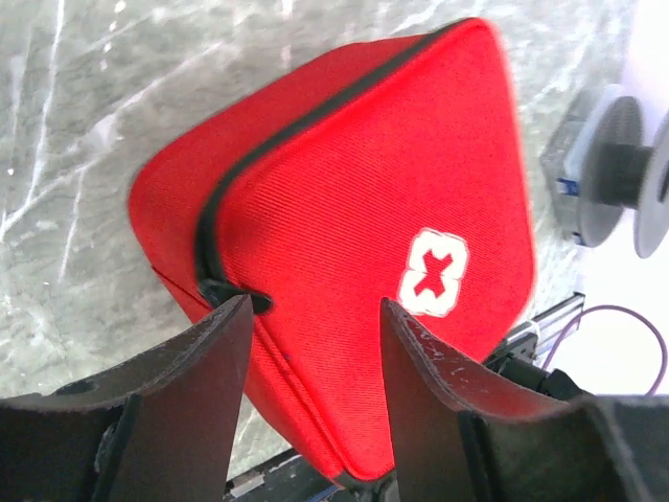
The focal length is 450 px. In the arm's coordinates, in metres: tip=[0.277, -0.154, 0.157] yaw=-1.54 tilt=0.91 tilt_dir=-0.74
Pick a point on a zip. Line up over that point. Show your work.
Zip: at (218, 290)
Spot straight below the gripper: (230, 267)
Gap right in the picture ≈ -0.004 m
Gap up in the picture ≈ -0.010 m
Picture right, in the arm's axes = (cos(yaw), sin(yaw)) = (cos(-1.54), sin(-1.54)) = (0.031, -1.000)
Picture up, in the arm's axes = (-sin(yaw), cos(yaw)) = (1.000, 0.031)
Move = gap right × picture right + gap up × picture up = -0.004 × (0.031, -1.000) + (-0.010) × (1.000, 0.031) = (-0.010, 0.004) m
Goal = tip + move = (0.277, -0.154) + (-0.010, 0.004) = (0.267, -0.150) m
Distance to move = √((-0.010)² + 0.004²) = 0.011 m
Lined up already (within 0.02 m)? 0.011 < 0.02, so yes
